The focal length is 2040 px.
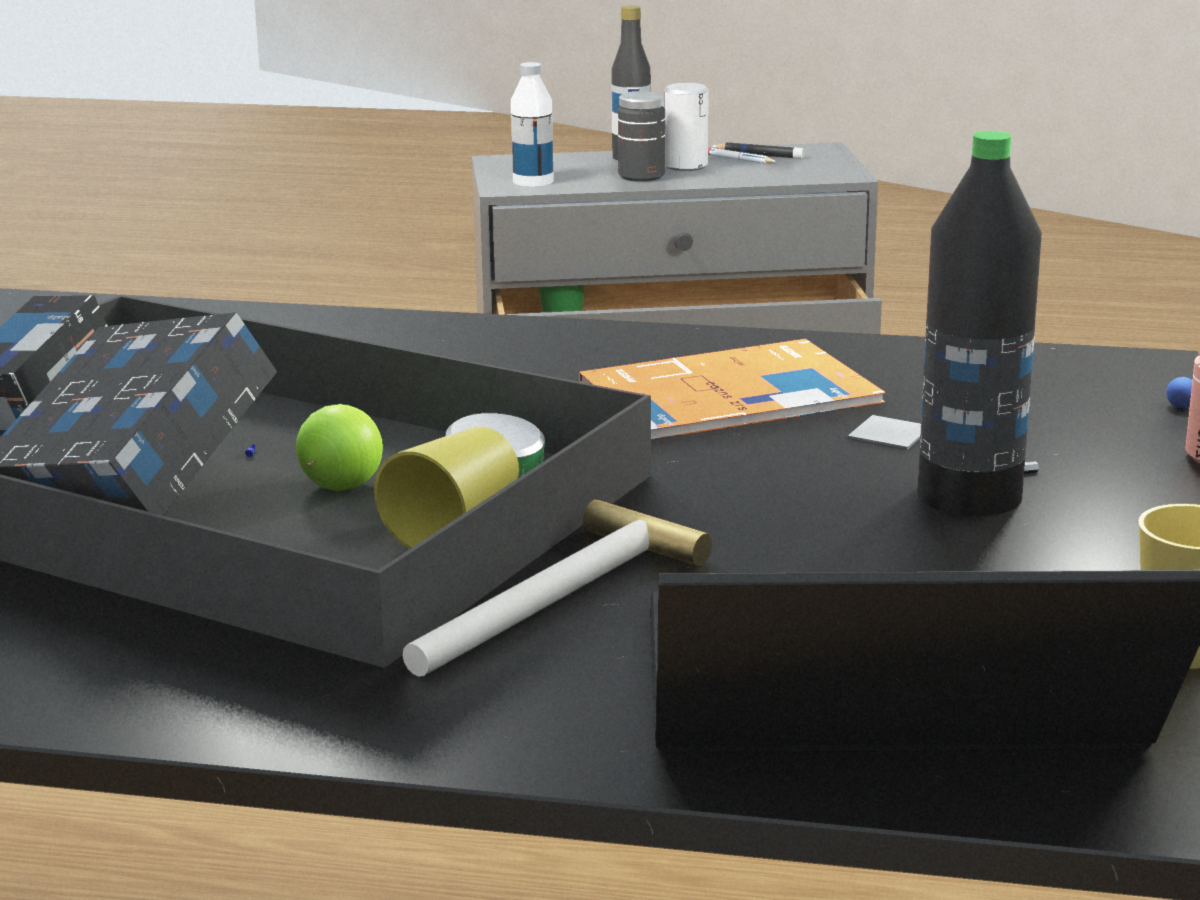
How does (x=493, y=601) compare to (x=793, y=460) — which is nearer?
(x=493, y=601)

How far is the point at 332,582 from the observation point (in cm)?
145.5

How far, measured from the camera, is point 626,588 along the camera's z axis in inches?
61.88

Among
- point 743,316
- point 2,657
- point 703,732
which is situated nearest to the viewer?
point 703,732

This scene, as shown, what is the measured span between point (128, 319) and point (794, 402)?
66.8cm

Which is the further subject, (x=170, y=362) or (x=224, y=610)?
(x=170, y=362)

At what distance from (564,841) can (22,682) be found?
1222 millimetres

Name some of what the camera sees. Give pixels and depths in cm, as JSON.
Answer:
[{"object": "hammer", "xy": [560, 580], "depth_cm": 154.0}]

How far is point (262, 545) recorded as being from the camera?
147.7 cm

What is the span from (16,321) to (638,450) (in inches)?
22.63

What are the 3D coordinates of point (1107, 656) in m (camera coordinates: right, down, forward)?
(0.310, 0.126, 1.242)

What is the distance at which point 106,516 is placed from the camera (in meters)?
1.551

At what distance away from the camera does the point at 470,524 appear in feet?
5.004

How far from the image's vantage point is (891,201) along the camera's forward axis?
5.333 meters

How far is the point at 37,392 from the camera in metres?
1.771

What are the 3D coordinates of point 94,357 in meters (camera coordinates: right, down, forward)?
(-0.425, -0.078, 1.713)

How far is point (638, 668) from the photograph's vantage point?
145.2 cm

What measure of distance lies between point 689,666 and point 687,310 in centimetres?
169.9
